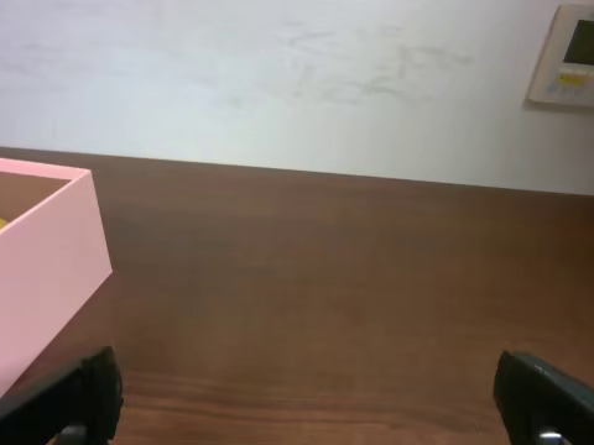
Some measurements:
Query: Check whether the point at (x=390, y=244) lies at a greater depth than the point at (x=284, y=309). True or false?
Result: True
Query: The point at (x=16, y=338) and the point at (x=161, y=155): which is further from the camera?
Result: point at (x=161, y=155)
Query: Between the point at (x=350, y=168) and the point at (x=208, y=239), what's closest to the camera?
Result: point at (x=208, y=239)
